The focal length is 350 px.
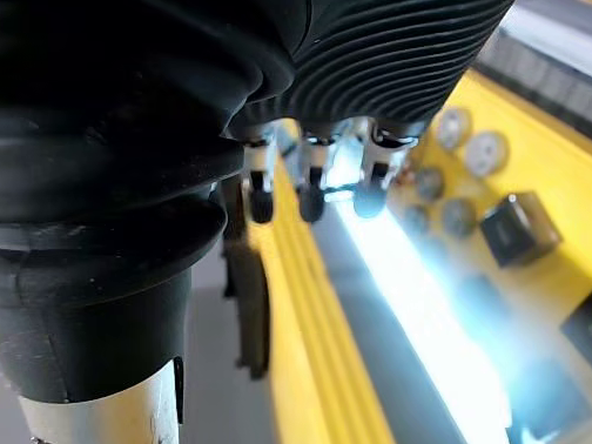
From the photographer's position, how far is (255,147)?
0.150 meters

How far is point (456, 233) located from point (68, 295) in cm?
79.6

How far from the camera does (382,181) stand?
0.588 ft

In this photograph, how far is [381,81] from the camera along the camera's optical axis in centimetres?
10.3

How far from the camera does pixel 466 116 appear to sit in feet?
2.428

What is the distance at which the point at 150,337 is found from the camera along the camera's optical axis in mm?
67

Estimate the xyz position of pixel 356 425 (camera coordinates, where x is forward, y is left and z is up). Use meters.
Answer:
(0.320, -0.056, -0.188)

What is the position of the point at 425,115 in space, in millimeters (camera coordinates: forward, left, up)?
(127, -43, 35)

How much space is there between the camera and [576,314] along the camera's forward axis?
0.548 meters

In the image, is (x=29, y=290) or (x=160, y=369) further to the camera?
(x=160, y=369)

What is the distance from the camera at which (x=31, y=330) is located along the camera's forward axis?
0.180 ft

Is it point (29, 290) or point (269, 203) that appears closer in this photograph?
point (29, 290)

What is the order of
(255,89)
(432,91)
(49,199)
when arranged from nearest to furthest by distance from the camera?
(49,199)
(255,89)
(432,91)

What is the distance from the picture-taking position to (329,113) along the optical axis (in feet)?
0.372

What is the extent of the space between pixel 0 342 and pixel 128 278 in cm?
2.7

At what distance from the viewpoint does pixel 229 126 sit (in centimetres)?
12.4

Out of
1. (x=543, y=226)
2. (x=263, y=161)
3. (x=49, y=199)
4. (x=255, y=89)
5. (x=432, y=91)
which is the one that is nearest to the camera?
(x=49, y=199)

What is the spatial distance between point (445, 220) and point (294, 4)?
0.783 metres

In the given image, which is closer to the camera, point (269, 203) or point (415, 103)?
point (415, 103)

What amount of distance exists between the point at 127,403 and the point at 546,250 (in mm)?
670

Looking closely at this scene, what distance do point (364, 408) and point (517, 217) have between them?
0.450 meters

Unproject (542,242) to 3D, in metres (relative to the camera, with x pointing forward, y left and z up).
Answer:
(0.589, -0.381, -0.034)
